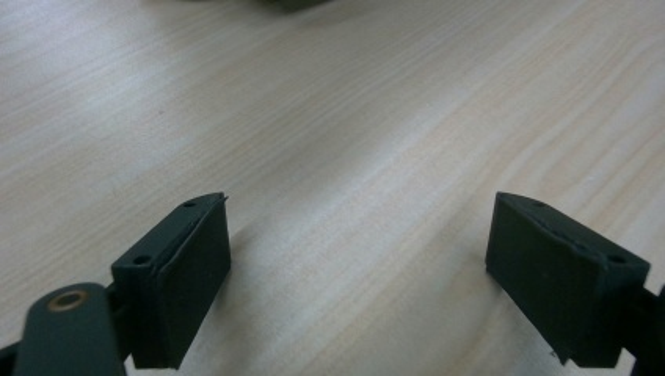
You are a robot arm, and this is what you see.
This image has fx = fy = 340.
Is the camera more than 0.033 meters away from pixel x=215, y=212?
Yes
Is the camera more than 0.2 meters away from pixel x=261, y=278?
No
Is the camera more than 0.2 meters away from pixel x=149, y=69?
No
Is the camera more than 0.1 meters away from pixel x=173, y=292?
No
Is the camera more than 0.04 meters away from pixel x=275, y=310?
Yes
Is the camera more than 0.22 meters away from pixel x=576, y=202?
No
